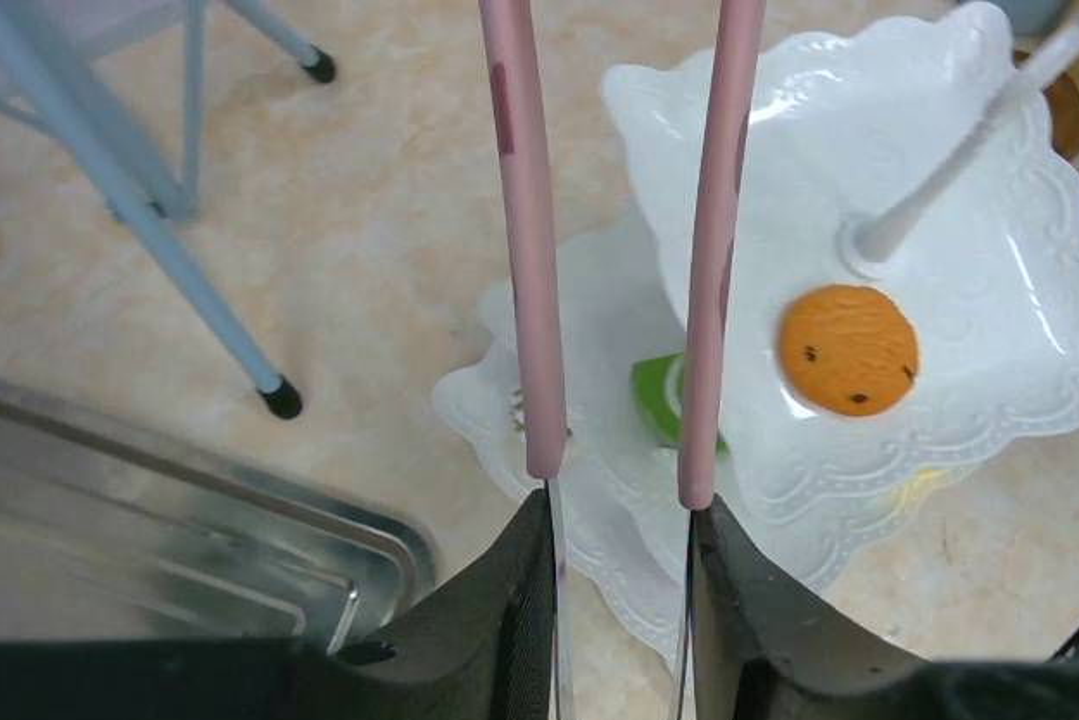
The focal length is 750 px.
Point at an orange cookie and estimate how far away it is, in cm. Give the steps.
Location: (845, 341)
Endpoints: (779, 350), (917, 350)
Apparent span = 917 - 779 = 138 px
Physical span ~ 4.3 cm
Depth = focal length * physical span / apparent span = 750 * 4.3 / 138 = 23.4 cm
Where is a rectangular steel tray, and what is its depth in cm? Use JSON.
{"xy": [78, 530], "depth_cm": 41.9}
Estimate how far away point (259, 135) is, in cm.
50.2
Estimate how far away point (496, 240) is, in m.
0.502
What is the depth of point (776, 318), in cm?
22.7
